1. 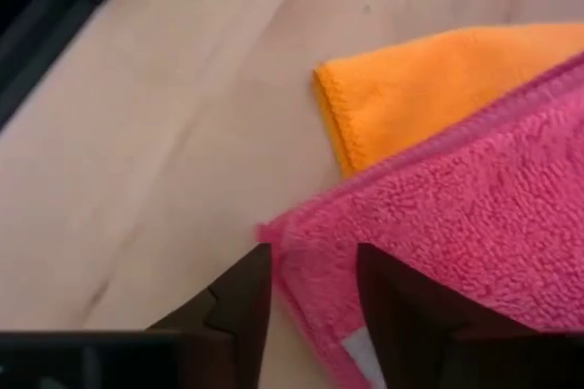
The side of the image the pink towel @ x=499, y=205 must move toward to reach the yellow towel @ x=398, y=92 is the left.
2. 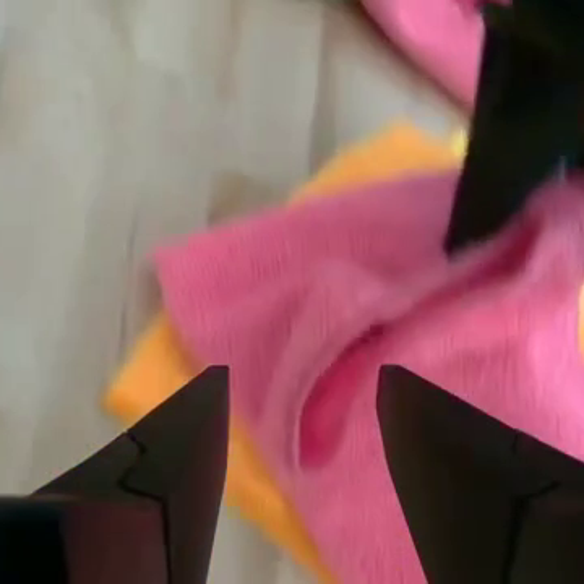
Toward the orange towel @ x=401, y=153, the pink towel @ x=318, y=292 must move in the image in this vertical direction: up.
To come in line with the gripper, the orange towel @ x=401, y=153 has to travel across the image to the left.
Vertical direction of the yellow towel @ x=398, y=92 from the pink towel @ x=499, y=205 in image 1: up
